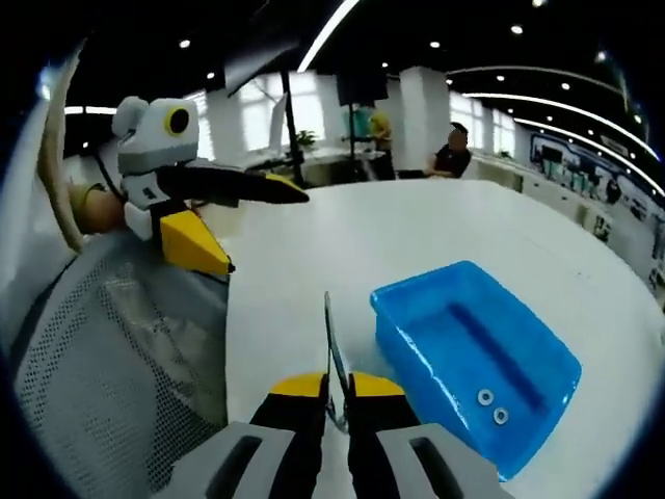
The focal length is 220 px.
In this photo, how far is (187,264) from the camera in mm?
99

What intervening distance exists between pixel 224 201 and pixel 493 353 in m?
0.30

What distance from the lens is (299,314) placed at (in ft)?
0.75

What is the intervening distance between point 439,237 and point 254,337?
1.095 feet

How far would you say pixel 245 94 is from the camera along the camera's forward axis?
9.262 feet

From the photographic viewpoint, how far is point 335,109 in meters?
3.46

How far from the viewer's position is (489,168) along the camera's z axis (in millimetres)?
2357

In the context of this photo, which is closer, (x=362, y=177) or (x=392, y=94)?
(x=362, y=177)

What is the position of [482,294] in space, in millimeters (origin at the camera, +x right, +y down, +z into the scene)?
(144, 28, 179)

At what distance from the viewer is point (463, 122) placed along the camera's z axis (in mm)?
3807

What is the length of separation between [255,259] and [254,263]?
0.01m

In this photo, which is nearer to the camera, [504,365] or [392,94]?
[504,365]

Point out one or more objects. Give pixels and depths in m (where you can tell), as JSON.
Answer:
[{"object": "tweezers", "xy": [329, 339]}, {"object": "container", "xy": [473, 353], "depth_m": 0.162}]

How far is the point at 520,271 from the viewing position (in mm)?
260

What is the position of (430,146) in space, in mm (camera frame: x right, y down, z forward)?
(1735, -2193, 3278)

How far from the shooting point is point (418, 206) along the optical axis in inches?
19.74

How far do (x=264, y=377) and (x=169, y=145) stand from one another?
216 millimetres

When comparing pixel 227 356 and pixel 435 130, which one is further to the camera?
pixel 435 130
